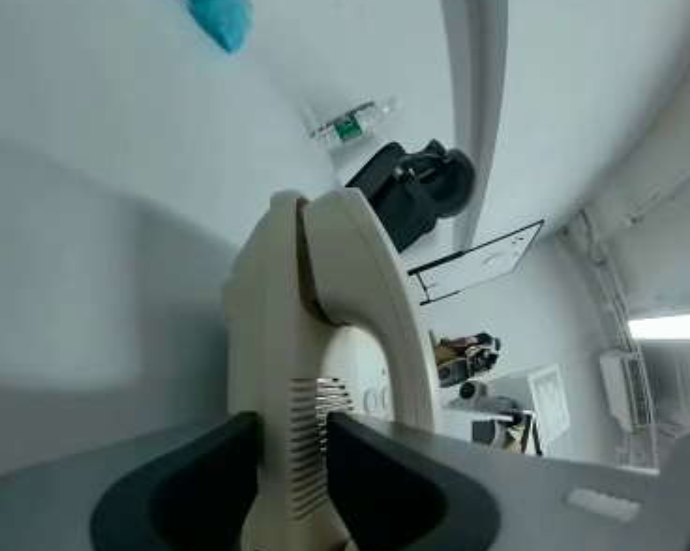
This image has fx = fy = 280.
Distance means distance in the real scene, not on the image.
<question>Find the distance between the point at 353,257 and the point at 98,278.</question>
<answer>Around 11.0 cm</answer>
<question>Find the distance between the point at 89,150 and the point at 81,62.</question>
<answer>Around 7.4 cm</answer>
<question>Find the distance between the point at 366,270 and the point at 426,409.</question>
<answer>Around 5.7 cm</answer>
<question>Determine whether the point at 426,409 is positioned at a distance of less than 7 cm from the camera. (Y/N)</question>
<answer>N</answer>
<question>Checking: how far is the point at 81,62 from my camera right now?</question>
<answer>Around 10.4 cm</answer>
